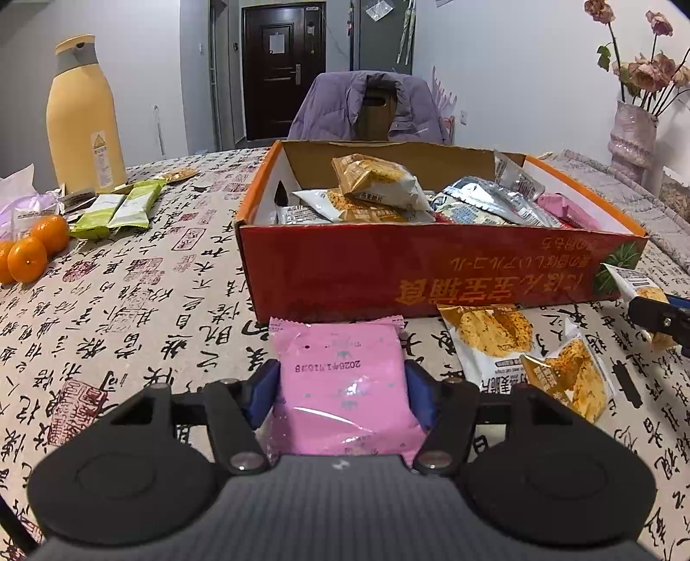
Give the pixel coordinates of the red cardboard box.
x=388, y=276

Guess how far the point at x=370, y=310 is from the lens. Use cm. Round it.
20

